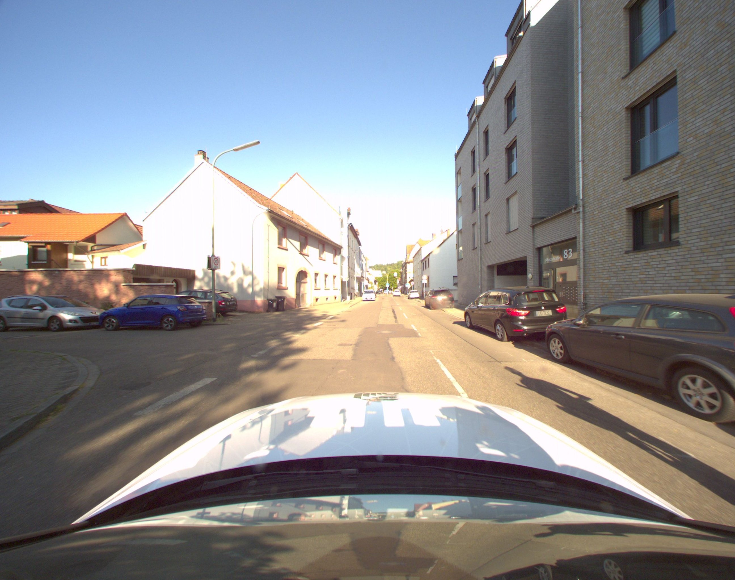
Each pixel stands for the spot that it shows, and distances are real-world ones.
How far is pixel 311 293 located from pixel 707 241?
76.6 ft

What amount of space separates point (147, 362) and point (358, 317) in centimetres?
1075

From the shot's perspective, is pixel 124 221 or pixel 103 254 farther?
pixel 124 221

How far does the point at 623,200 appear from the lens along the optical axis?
8.04m

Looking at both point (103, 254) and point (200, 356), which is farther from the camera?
point (103, 254)

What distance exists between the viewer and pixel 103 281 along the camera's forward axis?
14090 millimetres

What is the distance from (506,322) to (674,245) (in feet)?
13.7

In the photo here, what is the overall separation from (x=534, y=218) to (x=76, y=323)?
67.5 feet

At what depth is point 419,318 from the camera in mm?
14924

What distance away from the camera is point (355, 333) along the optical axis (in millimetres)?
9701

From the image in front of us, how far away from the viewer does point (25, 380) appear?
478 centimetres

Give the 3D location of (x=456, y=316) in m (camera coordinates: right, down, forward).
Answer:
(4.97, 1.63, 16.19)

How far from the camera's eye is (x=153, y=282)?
1678 centimetres

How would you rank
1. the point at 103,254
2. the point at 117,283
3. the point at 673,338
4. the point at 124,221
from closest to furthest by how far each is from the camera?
the point at 673,338 → the point at 117,283 → the point at 103,254 → the point at 124,221

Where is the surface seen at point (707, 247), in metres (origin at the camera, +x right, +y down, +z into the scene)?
(7.23, -0.87, 5.94)

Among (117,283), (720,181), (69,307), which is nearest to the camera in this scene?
(720,181)

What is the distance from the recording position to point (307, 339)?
8731 mm

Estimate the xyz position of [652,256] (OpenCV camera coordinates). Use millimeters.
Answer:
(7292, -816, 7157)

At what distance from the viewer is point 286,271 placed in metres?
21.1

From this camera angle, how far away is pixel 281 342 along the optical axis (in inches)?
327

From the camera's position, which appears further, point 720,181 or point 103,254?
point 103,254

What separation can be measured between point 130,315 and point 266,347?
7.88 m

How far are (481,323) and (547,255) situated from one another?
19.6 feet
